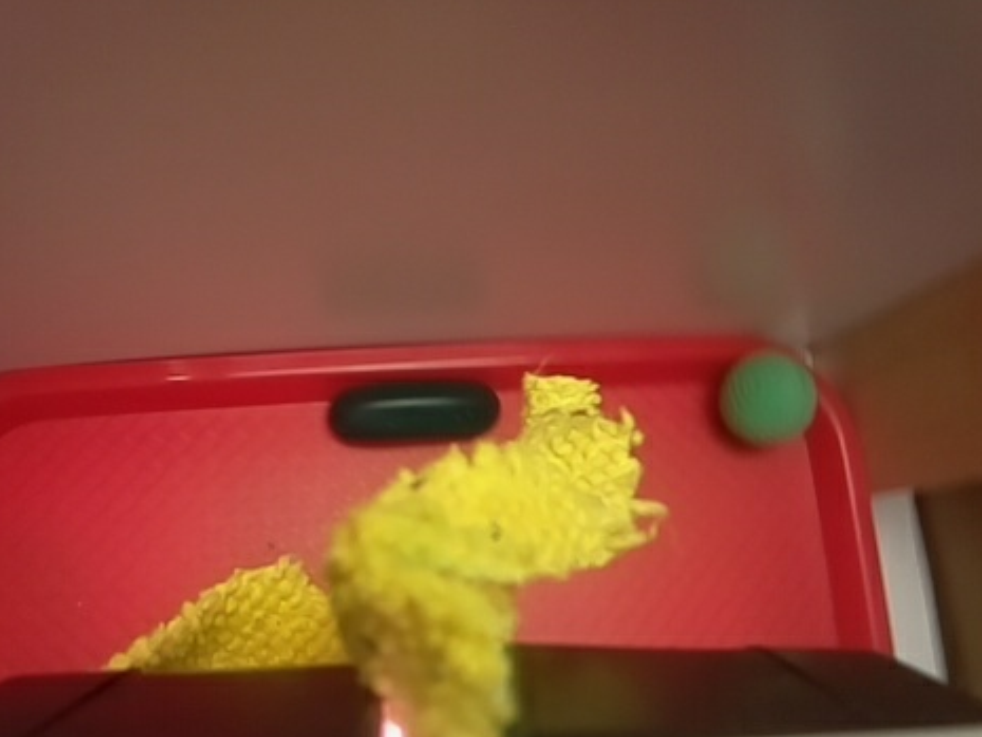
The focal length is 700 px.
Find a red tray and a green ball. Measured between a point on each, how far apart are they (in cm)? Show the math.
Red tray: at (81, 497), depth ≈ 27.3 cm
Green ball: at (767, 402), depth ≈ 28.4 cm
Offset in the image plane ≈ 28.1 cm
Depth offset = 28.4 − 27.3 = 1.1 cm
Total distance = √(offset in the image plane² + depth offset²) = √(28.1² + 1.1²) = 28.1 cm
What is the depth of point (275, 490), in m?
0.28
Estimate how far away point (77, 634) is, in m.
0.26
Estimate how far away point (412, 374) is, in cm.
28.0
